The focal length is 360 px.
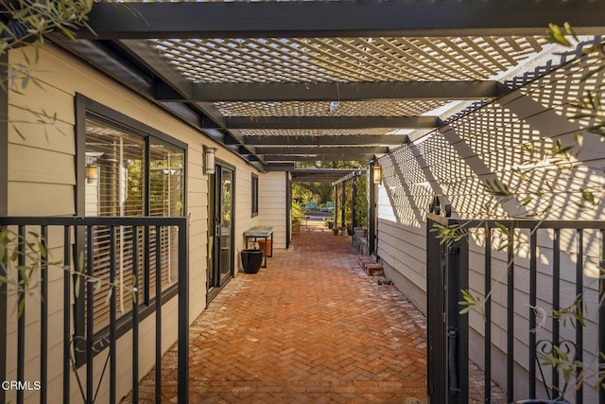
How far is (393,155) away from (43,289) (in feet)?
18.6

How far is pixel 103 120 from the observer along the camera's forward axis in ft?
8.30

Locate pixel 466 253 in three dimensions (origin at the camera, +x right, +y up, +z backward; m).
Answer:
(0.77, -0.24, -1.69)

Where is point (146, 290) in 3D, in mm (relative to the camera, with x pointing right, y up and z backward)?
(-1064, -604, -2438)

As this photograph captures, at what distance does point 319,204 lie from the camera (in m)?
29.4

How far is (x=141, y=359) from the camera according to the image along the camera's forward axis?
121 inches

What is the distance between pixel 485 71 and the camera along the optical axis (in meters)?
2.69

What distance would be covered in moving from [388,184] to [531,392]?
5421 millimetres

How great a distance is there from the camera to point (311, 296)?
5.39m

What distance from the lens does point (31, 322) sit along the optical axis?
1.88 m

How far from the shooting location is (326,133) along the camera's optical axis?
17.2 feet

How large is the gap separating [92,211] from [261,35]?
5.40ft

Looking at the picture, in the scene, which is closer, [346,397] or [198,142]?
[346,397]

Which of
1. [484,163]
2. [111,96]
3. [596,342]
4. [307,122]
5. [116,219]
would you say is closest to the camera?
[116,219]

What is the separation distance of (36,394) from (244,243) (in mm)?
6043

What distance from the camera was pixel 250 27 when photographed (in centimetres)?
174

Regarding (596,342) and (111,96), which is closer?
(596,342)

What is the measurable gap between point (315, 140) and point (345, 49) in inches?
123

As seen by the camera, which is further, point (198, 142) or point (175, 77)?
point (198, 142)

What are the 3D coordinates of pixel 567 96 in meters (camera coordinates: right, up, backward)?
(1.65, 0.65, -2.22)

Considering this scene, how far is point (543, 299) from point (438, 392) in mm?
1003

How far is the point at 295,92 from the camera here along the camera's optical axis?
2.98 metres

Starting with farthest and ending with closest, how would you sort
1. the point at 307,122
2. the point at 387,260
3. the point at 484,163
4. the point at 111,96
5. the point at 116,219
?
the point at 387,260 → the point at 307,122 → the point at 484,163 → the point at 111,96 → the point at 116,219
